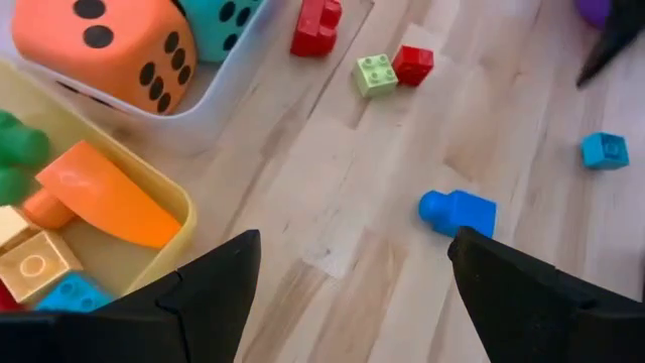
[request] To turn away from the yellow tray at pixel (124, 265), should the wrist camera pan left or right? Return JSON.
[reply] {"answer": "right"}
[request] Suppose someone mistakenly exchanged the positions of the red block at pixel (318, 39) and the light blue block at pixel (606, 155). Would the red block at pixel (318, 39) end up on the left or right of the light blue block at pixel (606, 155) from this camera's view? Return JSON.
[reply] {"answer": "right"}
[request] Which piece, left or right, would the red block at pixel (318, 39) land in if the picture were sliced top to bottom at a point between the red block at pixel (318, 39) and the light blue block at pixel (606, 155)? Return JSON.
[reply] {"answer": "left"}
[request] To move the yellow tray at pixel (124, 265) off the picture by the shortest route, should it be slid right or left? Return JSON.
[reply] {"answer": "left"}
